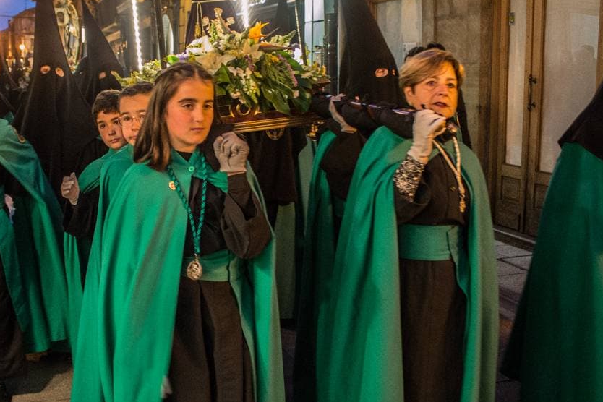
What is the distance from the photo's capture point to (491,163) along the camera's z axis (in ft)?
30.9

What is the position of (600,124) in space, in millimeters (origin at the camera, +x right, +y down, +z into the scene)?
(1473, -378, 4233)

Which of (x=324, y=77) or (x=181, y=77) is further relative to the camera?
(x=324, y=77)

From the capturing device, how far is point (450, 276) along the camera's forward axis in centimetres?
343

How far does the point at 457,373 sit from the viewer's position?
138 inches

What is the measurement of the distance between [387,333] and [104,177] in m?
1.35

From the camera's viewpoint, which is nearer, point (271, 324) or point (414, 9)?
point (271, 324)

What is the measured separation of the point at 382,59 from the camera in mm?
5506

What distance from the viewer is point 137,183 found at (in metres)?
3.05

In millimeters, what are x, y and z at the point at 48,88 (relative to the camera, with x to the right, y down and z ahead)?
(-1951, -867, 6311)

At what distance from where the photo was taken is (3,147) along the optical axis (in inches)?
184

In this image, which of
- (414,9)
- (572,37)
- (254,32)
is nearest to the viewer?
(254,32)

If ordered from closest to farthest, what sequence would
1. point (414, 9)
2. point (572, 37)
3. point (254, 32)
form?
point (254, 32)
point (572, 37)
point (414, 9)

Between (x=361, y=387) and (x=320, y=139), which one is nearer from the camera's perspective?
(x=361, y=387)

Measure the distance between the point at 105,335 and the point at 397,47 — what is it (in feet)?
30.1

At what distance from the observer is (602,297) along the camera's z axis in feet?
13.9

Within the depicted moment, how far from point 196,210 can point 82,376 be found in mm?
927

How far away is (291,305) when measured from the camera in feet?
19.7

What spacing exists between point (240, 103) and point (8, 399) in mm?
2171

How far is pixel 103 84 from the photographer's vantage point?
8.02m

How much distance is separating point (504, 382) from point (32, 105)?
3908 mm

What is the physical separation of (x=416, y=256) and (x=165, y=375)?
1123 millimetres

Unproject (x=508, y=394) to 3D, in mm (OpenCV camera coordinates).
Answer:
(1196, 1121, 4944)
